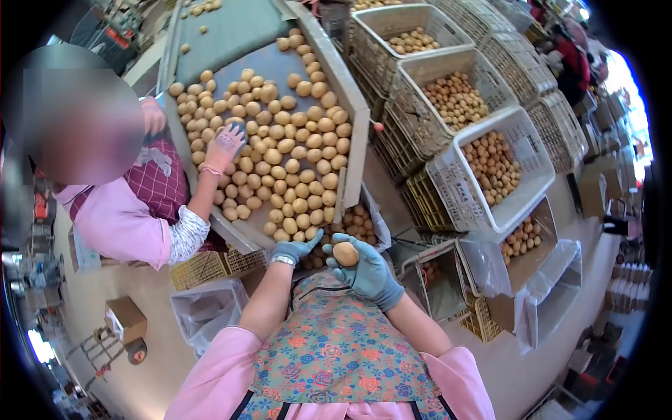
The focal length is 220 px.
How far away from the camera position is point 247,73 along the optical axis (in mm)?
535

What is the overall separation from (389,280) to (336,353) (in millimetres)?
198

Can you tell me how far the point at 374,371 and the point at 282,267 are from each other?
34.9 centimetres

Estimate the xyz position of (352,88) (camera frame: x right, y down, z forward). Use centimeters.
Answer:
(6.7, -34.7, 52.1)

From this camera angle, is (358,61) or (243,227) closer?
(243,227)

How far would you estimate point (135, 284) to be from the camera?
1408 millimetres

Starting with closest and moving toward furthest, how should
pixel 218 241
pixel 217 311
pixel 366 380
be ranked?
1. pixel 366 380
2. pixel 218 241
3. pixel 217 311

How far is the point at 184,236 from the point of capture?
0.450 metres

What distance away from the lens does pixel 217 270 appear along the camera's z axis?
1218 mm

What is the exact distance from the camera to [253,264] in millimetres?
1219

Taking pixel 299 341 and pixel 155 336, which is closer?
pixel 299 341

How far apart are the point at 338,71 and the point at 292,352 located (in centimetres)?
64.5

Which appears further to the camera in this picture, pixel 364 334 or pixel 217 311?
pixel 217 311

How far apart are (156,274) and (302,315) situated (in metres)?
1.866

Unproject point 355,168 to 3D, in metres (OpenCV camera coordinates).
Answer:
(0.072, -0.122, 0.553)

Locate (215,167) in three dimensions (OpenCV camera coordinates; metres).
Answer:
(-0.290, -0.123, 0.498)

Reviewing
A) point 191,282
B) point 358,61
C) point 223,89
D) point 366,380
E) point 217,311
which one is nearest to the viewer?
point 366,380

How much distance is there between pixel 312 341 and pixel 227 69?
829 millimetres

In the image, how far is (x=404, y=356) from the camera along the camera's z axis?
0.261 m

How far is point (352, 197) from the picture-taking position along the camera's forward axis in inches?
22.37

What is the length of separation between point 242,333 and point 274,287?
161 mm

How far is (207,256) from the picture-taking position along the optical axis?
123.9 cm

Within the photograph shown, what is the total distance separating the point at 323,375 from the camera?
0.725 ft
